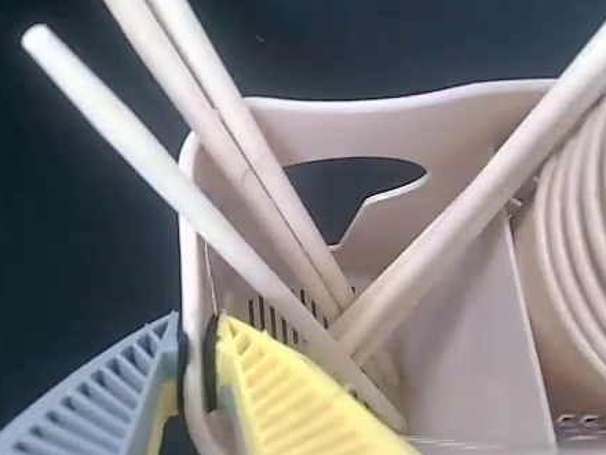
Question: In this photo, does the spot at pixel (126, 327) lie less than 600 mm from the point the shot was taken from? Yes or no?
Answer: Yes

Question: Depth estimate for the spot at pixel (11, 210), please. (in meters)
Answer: 0.277 m

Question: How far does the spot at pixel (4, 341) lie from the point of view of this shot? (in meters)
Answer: 0.263 m

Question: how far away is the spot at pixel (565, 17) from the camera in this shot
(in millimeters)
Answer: 326 mm

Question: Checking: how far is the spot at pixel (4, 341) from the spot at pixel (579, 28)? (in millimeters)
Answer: 311 mm

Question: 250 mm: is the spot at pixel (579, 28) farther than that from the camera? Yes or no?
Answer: Yes

